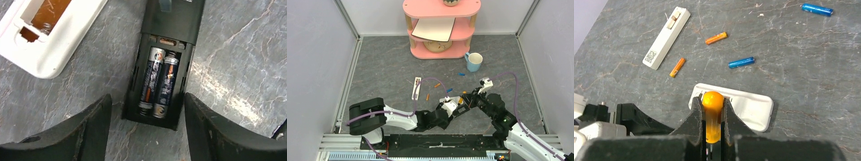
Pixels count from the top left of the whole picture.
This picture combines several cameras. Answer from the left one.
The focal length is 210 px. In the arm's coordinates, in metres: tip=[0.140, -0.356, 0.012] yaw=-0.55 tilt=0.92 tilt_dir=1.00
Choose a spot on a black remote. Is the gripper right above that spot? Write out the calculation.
Black remote: pixel (172, 13)
Spot straight below the gripper: (147, 100)
Error right in the image ~ 0.017 m
Error up in the image ~ 0.058 m
Image right, in the arm's axes = (cos(yaw), sin(yaw)) = (cos(-0.55), sin(-0.55)) = (0.853, -0.523)
Image up, in the arm's axes = (-sin(yaw), cos(yaw)) = (0.523, 0.853)
Move = error right * image right + error up * image up = 0.017 * (0.853, -0.523) + 0.058 * (0.523, 0.853) = (0.045, 0.041) m
Target = tip + move = (0.140, -0.356) + (0.045, 0.041) = (0.185, -0.315) m
Length of the move = sqrt(0.045**2 + 0.041**2) = 0.061 m
Lined up (within 0.02 m)? 0.061 >= 0.02, so no
